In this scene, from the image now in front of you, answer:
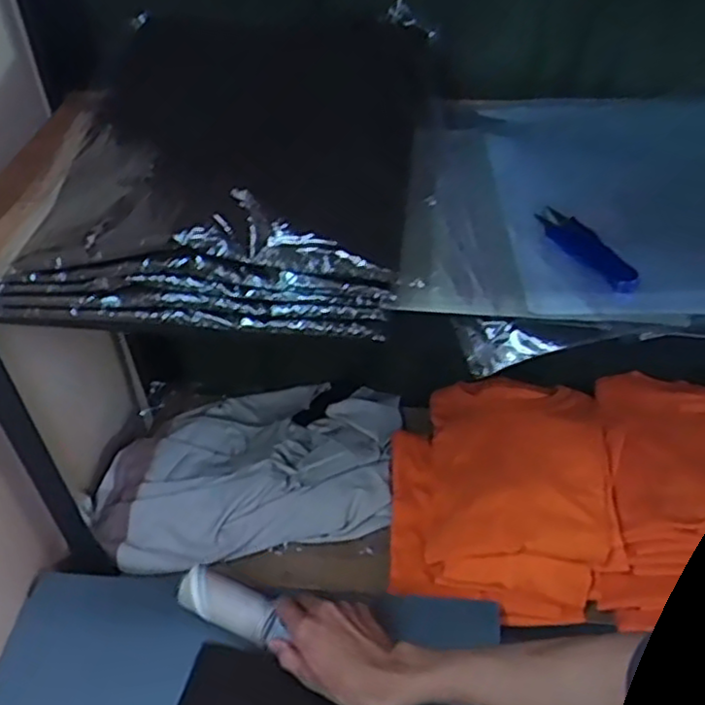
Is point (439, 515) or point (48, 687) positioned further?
point (439, 515)

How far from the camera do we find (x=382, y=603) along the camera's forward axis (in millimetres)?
771

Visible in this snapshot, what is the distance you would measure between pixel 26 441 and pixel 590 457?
1.990 feet

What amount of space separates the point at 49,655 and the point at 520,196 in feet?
2.148

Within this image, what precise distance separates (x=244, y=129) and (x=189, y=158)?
0.313ft

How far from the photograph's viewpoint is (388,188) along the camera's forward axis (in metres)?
0.785

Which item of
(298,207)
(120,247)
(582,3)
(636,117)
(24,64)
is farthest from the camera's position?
(298,207)

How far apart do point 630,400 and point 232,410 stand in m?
0.541

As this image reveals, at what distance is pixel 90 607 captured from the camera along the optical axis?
2.548ft

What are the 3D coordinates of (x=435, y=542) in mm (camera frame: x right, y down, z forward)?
(96, 218, 826)

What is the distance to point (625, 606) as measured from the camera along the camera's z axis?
30.78 inches

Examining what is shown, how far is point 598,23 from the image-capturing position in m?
0.587

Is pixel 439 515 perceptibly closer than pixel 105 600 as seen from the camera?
No

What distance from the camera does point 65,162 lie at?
0.543 meters

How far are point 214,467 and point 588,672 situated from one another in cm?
52.6

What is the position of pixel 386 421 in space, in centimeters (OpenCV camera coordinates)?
(4.7, 9.6, 99.8)

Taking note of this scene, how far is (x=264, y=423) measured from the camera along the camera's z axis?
103.6 centimetres

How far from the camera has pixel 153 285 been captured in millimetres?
458

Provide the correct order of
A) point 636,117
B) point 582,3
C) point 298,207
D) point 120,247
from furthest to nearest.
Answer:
point 298,207 > point 636,117 > point 582,3 > point 120,247

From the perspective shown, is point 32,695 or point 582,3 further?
point 32,695

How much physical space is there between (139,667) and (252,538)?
184 millimetres

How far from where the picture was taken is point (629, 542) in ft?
2.618

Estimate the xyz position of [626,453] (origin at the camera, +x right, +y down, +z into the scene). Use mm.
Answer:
(319, 117, 834)
